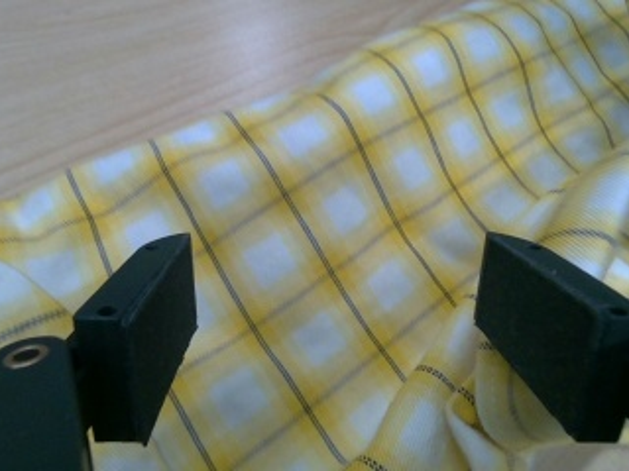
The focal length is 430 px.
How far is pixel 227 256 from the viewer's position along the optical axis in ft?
0.47

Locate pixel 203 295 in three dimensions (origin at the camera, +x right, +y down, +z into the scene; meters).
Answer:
(-0.036, 0.019, 0.137)

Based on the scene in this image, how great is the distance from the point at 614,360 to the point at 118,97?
0.692 feet

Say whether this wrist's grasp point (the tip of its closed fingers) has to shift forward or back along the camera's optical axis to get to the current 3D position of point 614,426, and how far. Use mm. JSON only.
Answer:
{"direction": "back", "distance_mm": 45}

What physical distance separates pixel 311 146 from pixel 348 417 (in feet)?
0.30

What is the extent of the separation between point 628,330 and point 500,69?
6.43 inches

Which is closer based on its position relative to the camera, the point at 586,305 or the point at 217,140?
the point at 586,305

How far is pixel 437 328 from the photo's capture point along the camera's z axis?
145mm

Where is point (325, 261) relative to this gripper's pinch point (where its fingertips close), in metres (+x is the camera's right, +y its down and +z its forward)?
(0.000, 0.002, 0.037)

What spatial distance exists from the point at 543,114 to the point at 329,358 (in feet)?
0.48

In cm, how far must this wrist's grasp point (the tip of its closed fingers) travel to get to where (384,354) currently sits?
4.4

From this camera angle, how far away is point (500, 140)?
0.590ft

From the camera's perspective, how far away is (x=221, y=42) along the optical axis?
23.0 cm

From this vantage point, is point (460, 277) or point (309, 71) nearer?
point (460, 277)

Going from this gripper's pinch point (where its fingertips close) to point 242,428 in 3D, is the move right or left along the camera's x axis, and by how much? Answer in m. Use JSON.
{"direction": "left", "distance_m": 0.024}

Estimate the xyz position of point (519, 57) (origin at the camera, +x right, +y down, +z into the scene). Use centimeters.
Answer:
(9.4, -8.2, 20.1)

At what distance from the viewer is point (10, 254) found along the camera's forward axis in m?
0.12

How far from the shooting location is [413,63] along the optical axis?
187 mm

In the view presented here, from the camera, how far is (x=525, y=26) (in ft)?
0.67

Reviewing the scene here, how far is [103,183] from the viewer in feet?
0.46

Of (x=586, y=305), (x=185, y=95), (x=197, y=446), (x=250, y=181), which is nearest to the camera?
(x=586, y=305)

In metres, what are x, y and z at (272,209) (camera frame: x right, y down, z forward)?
(-0.015, -0.009, 0.150)

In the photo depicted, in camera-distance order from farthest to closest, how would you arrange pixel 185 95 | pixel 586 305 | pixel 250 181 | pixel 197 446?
pixel 185 95
pixel 250 181
pixel 197 446
pixel 586 305

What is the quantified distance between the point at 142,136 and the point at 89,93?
0.04 metres

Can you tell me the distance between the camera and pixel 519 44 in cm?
20.1

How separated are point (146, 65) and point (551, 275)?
21.0cm

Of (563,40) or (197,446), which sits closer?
(197,446)
